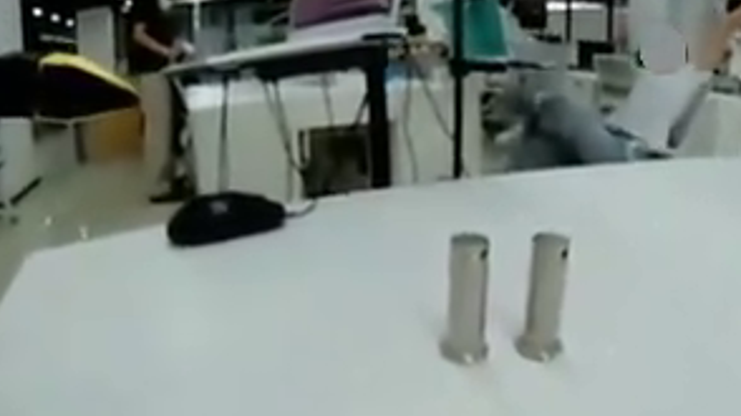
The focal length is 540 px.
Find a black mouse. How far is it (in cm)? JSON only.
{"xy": [210, 218], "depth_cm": 45.0}
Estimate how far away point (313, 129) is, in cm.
202.2
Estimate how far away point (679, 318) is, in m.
0.299
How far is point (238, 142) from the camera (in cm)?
191.6
